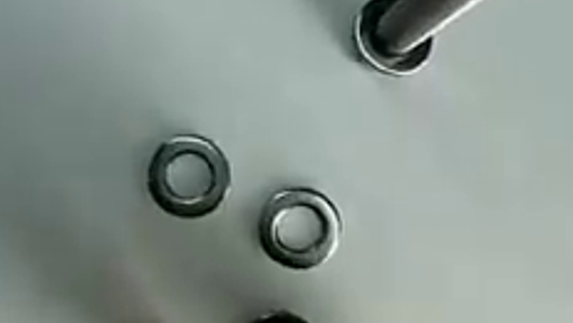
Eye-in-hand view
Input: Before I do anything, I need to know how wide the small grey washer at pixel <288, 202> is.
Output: around 2.0 cm
